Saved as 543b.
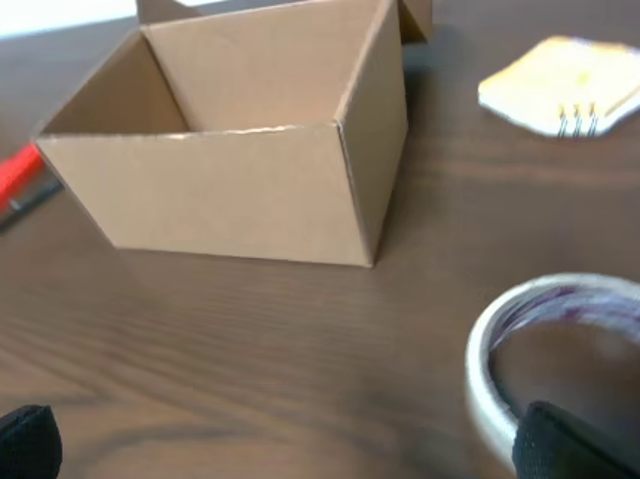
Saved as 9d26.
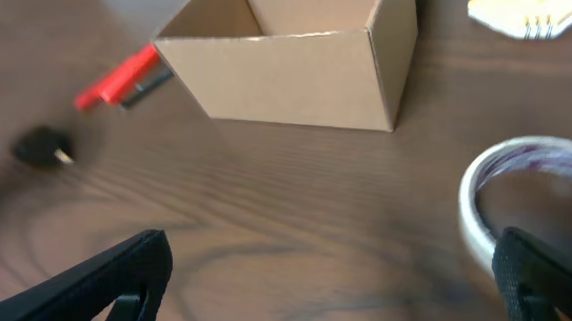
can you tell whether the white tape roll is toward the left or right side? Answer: Right
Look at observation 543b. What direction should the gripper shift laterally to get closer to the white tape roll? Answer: Right
